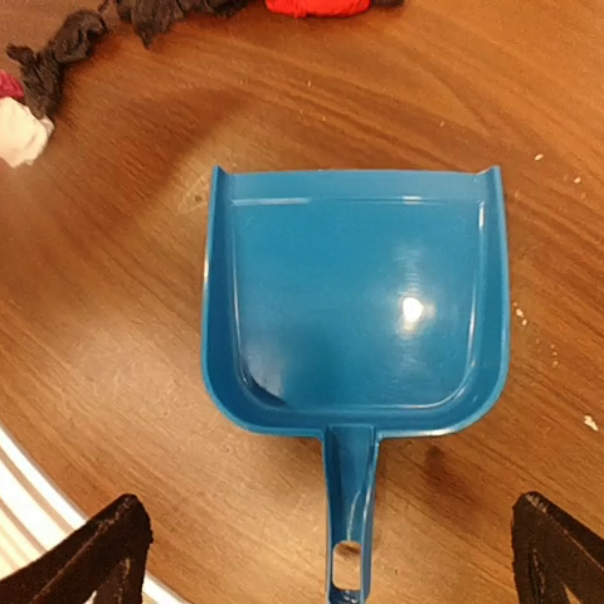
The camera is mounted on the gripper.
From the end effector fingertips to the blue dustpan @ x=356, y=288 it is 4 inches.
